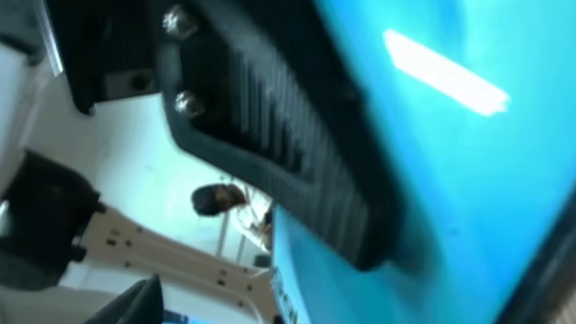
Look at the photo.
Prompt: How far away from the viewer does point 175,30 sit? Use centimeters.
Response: It's about 9.1 cm away.

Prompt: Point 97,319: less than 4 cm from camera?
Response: No

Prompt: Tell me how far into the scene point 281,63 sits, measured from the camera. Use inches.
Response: Close to 2.6 in.

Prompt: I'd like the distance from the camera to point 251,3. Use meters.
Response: Close to 0.071 m.

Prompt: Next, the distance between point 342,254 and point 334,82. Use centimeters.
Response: I'd say 2.6 cm.

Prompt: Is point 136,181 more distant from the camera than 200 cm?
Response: Yes

